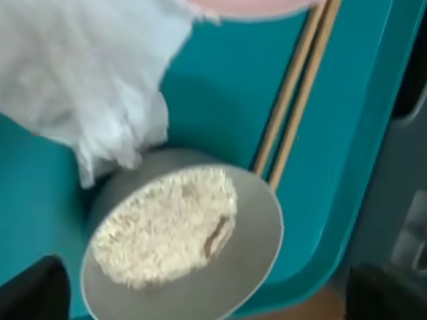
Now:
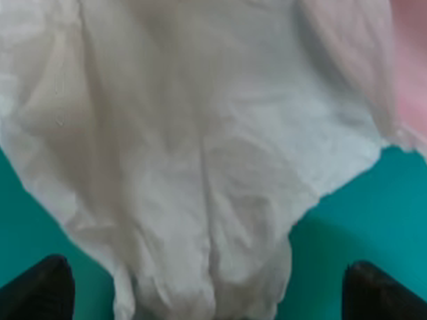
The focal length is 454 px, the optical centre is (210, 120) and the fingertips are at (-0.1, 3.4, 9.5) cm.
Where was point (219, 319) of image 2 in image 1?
[137, 148]
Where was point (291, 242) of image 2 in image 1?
[162, 91]
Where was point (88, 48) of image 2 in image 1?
[13, 16]
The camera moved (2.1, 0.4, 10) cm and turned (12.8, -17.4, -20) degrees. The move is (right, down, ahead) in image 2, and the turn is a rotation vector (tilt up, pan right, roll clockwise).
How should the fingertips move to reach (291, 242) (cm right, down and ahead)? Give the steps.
Match in image 1: (162, 91)
Lens distortion: small
Without the rotation = (162, 91) rotated by (-12.8, 17.4, 20) degrees = (294, 202)
Parallax in y = 202 - 242 = -40 px
Pixels from centre = 202 - 120 = 82 px
Depth = (focal length * move down - pixels from centre * move ahead) / parallax = (454 * 0.4 - 82 * 10) / (-40) = (181.6 - 820) / (-40) = -638.4 / (-40) = 16.0 cm
Right of the camera = (x - centre x) * depth / focal length = (291 - 210) * 16.0 / 454 = 2.9 cm
Down from the camera = (y - centre y) * depth / focal length = (242 - 120) * 16.0 / 454 = 4.3 cm
Offset = (right, down, depth) - fingertips = (2.9, 4.3, 16.0) - (-0.1, 3.4, 9.5) = (3.0, 0.9, 6.5) cm
If I closed now, would that point be between the fingertips? no
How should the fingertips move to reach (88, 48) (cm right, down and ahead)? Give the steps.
Match in image 1: (13, 16)
Lens distortion: small
Without the rotation = (13, 16) rotated by (-12.8, 17.4, 20) degrees = (189, 89)
Parallax in x = 189 - 88 = 101 px
Pixels from centre = 189 - 210 = -21 px
Depth = (focal length * move right - pixels from centre * move ahead) / parallax = (454 * 2.1 - (-21) * 10) / 101 = (953.4 - (-210)) / 101 = 1163.4 / 101 = 11.5 cm
Right of the camera = (x - centre x) * depth / focal length = (88 - 210) * 11.5 / 454 = -3.1 cm
Down from the camera = (y - centre y) * depth / focal length = (48 - 120) * 11.5 / 454 = -1.8 cm
Offset = (right, down, depth) - fingertips = (-3.1, -1.8, 11.5) - (-0.1, 3.4, 9.5) = (-3.0, -5.2, 2.0) cm
If I closed now, would that point be between the fingertips? no
